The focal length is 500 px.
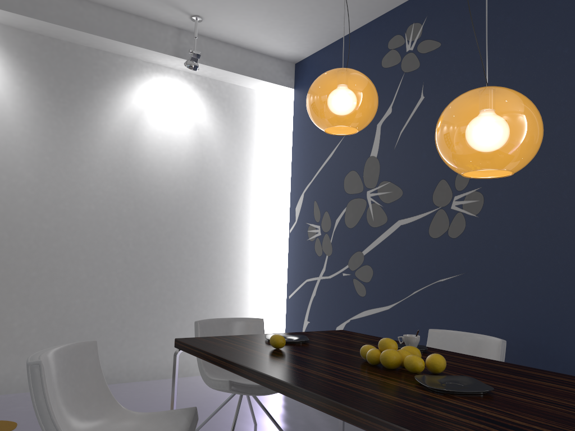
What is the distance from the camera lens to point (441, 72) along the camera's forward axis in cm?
393

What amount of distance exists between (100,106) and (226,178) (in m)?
1.48

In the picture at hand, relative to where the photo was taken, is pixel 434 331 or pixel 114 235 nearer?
pixel 434 331

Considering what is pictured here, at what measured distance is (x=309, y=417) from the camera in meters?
3.90

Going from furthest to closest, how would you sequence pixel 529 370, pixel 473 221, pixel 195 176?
pixel 195 176 > pixel 473 221 > pixel 529 370

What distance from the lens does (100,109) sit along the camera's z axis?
4.81 meters

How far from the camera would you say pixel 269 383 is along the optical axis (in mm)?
1785

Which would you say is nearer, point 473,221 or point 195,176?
point 473,221

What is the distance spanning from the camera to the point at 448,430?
49.1 inches

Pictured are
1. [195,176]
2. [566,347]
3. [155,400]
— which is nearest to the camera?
[566,347]

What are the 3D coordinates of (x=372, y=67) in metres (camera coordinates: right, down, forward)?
(0.79, -1.38, 4.63)

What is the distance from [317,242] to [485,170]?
3270mm

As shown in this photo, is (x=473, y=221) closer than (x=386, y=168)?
Yes

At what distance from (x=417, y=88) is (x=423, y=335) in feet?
6.55

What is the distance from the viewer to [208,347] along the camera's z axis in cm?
235

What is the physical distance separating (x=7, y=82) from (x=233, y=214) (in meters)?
2.48

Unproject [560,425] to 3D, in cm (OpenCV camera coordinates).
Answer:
(73, 56, 133)

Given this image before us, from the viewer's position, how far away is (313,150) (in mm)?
5307

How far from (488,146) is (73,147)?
405 centimetres

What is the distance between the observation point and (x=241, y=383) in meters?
2.84

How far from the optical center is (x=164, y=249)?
5070 millimetres

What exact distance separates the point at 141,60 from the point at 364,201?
2.67 metres

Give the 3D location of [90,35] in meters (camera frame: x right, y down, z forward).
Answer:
(-1.80, -1.64, 4.54)
